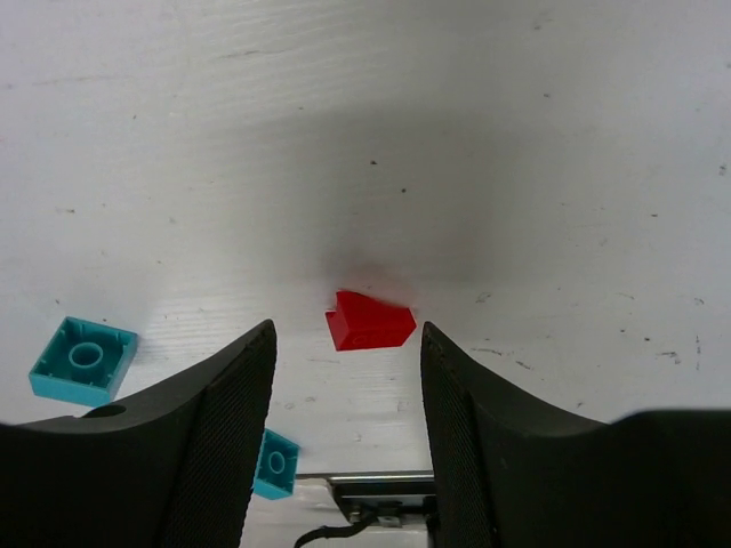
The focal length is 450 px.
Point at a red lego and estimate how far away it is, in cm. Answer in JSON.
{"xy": [367, 322], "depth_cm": 18.0}
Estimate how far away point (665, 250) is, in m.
0.164
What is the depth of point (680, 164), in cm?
13.9
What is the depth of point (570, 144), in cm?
13.5
